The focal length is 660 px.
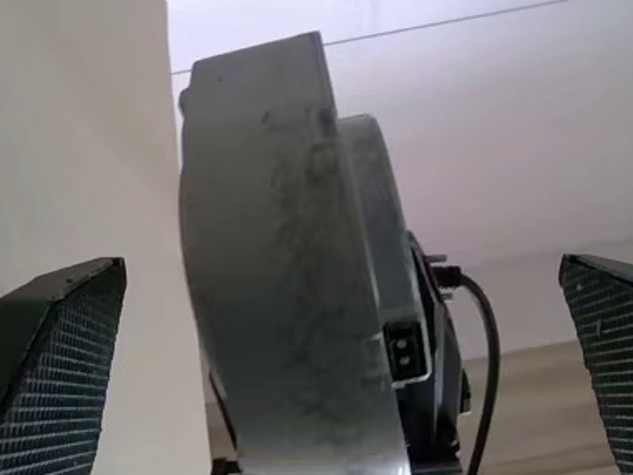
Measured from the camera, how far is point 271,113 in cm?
9.9

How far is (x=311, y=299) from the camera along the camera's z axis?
9.3cm

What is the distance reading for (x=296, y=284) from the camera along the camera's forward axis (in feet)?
0.304

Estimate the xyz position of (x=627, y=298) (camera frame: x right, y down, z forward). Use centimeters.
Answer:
(4.2, 0.8, 9.1)

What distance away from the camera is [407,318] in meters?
0.101

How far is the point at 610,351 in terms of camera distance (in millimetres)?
95

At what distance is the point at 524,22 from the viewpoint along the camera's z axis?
942 millimetres

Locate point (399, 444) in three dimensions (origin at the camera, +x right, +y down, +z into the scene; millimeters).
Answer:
(13, 32, 104)

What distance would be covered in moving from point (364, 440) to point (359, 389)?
0.011 metres

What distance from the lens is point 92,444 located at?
0.292ft

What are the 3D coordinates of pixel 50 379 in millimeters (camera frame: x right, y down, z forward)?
(-30, 16, 73)

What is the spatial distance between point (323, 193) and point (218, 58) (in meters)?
0.039

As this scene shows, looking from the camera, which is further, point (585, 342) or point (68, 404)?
point (585, 342)

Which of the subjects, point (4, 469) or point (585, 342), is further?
point (585, 342)

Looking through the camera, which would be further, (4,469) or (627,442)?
(627,442)

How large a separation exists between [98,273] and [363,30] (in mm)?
878

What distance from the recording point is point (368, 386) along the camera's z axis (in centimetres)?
9.7

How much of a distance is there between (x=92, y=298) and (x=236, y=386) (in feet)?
0.083

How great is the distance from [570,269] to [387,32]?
2.841 feet

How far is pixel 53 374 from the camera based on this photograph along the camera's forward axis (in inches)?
2.92

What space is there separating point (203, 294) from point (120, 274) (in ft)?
0.042
